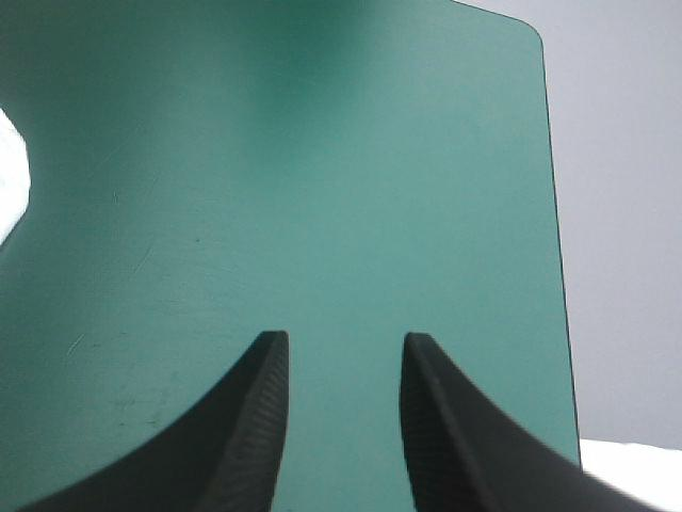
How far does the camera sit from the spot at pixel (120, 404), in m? The depth is 0.362m.
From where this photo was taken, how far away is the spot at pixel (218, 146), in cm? Close to 47.2cm.
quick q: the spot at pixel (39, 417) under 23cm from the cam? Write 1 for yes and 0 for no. 0
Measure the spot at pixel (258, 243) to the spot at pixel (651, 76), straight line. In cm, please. It's about 56.7cm.
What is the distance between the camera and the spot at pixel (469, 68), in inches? It's 23.5in away.
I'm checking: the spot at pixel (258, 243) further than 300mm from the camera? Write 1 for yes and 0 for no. 1
